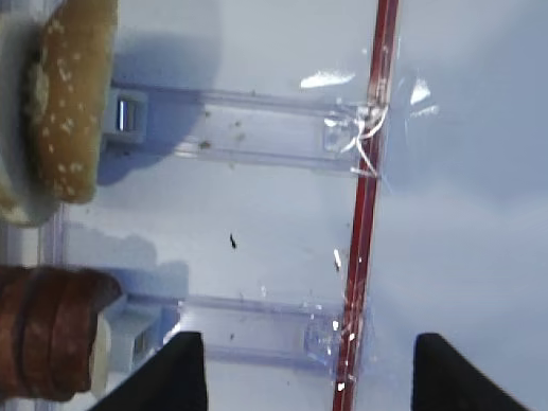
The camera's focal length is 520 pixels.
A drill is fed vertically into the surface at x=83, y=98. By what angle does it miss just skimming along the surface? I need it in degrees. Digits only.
81
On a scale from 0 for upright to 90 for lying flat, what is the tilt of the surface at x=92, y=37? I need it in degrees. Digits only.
63
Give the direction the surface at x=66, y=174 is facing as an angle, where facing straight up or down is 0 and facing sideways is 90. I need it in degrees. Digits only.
42
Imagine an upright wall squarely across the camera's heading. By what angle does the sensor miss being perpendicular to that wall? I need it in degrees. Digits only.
8
